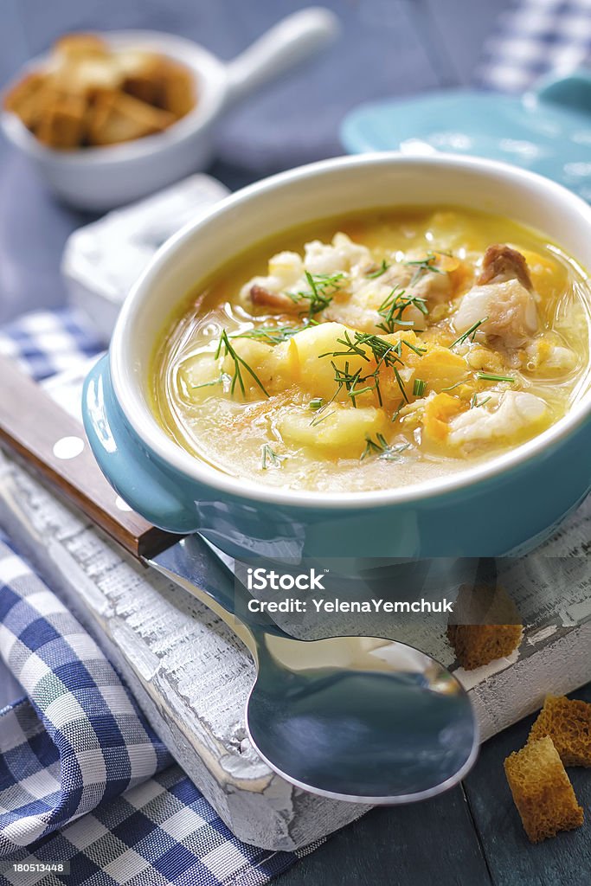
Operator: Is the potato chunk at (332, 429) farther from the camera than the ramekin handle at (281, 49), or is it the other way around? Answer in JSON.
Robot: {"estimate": "ramekin handle"}
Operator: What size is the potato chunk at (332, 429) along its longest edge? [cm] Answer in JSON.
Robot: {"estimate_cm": 2}
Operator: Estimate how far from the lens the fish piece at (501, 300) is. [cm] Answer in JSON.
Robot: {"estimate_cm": 32}
